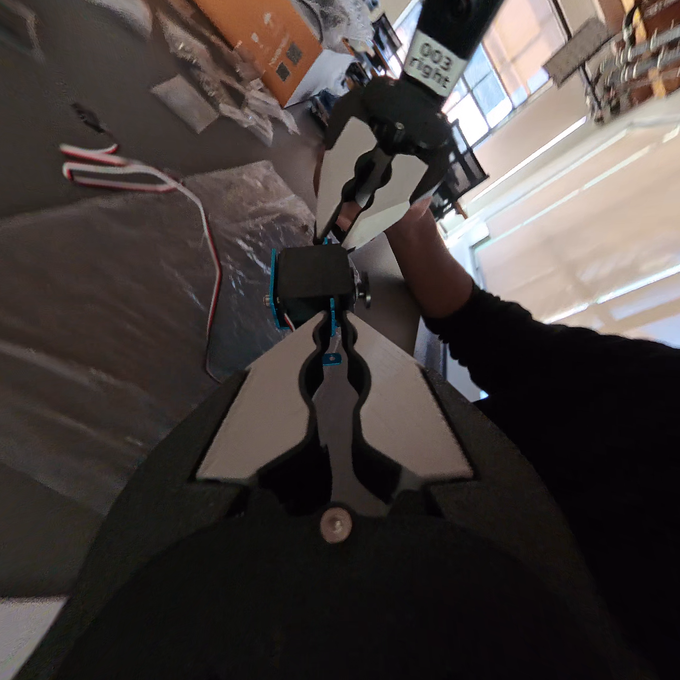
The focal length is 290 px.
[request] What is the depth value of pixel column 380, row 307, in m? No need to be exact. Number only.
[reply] 0.37
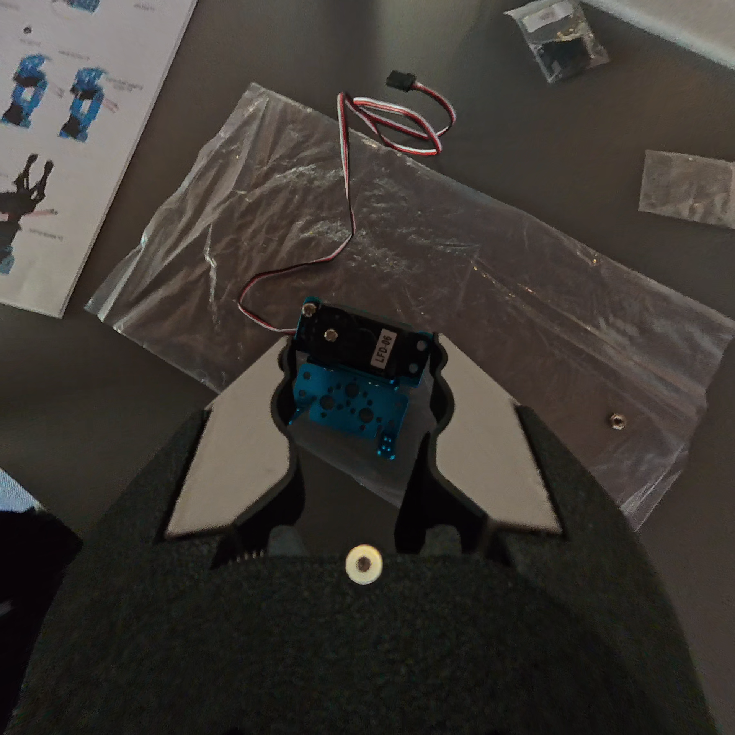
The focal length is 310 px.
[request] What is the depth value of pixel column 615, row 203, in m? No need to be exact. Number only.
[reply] 0.18
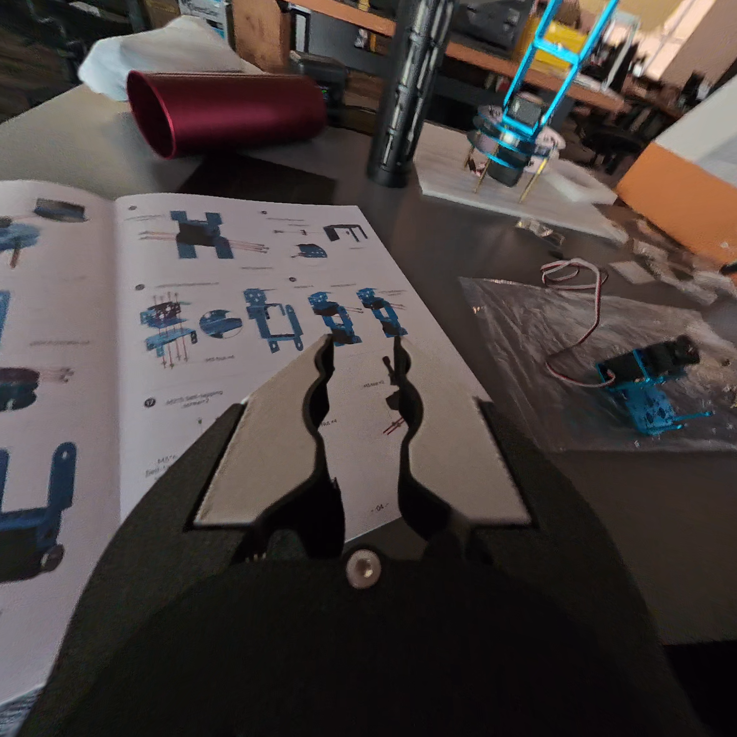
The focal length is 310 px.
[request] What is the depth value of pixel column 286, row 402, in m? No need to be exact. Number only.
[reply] 0.09
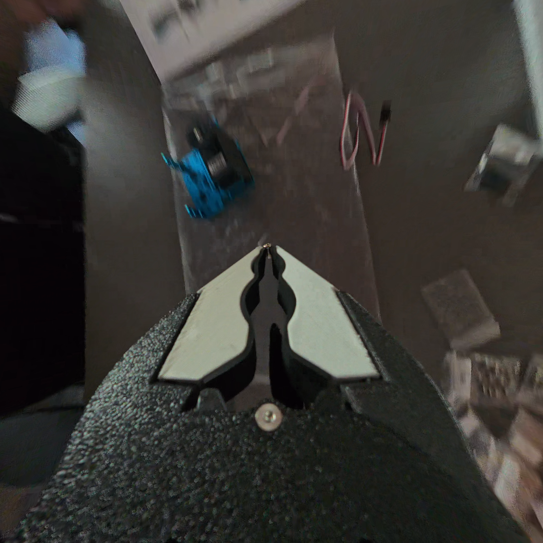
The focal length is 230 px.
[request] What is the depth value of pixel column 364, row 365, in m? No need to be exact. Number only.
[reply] 0.07
